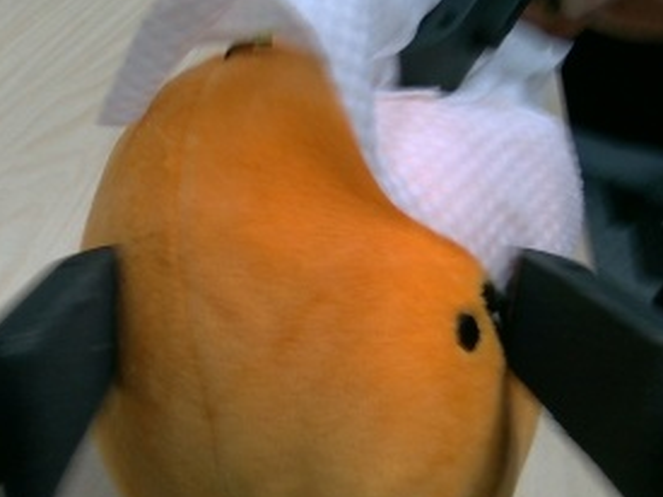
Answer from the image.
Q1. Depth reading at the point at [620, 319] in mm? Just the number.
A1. 74

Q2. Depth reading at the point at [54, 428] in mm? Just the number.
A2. 62

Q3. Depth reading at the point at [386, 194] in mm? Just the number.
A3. 84

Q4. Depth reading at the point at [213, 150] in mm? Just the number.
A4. 82

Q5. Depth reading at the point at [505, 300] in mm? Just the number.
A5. 95

